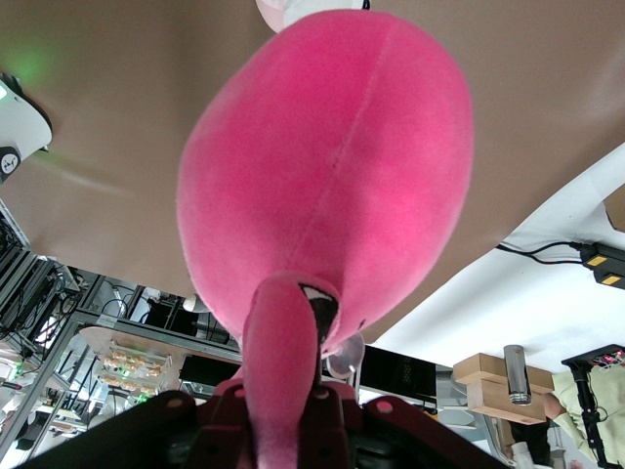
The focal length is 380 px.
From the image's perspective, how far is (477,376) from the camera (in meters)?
1.496

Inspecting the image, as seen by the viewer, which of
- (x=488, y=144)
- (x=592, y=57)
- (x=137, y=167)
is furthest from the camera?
(x=137, y=167)

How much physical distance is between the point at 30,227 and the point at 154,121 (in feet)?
2.346

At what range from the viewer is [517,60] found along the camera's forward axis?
487 mm

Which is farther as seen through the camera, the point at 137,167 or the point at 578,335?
the point at 578,335

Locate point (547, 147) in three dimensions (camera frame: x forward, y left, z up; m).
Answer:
(0.586, -0.362, 0.143)

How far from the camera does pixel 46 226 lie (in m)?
1.073

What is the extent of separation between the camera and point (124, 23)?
0.526 metres

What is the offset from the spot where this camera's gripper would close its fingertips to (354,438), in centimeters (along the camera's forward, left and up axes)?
(-5.7, -2.2, 0.6)

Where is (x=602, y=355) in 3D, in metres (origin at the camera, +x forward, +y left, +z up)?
(1.258, -0.962, -0.391)

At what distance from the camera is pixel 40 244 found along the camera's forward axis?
3.907ft

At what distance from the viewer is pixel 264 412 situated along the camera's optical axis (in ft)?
0.340

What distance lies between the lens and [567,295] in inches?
39.00

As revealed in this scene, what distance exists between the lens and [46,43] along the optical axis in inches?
22.50

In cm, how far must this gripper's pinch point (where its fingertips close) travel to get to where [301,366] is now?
6.3

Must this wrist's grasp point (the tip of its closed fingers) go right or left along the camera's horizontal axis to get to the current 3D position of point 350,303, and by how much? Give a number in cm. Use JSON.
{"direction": "right", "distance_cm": 2.4}

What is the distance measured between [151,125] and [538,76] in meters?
0.617

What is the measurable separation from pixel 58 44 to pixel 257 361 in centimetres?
67.9

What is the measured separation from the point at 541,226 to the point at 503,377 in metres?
0.943

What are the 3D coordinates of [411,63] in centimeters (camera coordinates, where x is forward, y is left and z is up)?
(15.9, -4.1, 7.4)

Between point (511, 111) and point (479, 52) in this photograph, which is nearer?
point (479, 52)

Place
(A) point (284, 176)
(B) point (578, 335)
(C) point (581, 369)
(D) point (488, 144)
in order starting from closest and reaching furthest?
(A) point (284, 176), (D) point (488, 144), (B) point (578, 335), (C) point (581, 369)

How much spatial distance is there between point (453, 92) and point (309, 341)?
125mm

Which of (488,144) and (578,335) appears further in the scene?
(578,335)

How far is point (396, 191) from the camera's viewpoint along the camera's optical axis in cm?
14.9

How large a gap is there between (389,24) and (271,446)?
16.6 cm

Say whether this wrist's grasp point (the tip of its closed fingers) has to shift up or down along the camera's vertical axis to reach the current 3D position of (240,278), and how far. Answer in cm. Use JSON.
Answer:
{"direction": "up", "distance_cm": 4.7}
